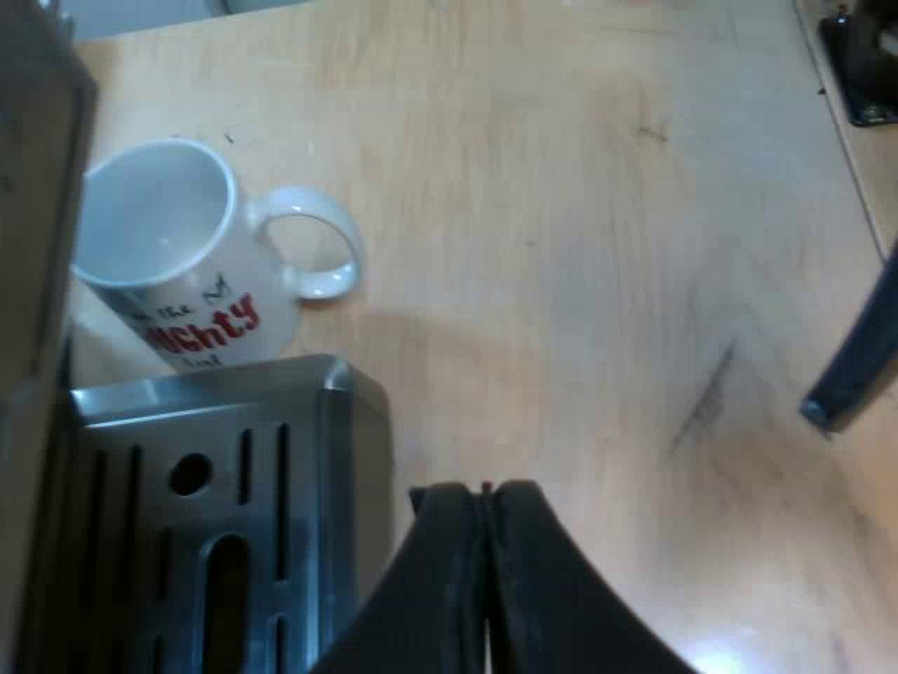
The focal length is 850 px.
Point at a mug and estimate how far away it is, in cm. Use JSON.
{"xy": [157, 242], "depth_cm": 42.0}
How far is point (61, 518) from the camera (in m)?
0.349
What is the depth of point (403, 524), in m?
0.387
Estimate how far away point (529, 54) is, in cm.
50.8
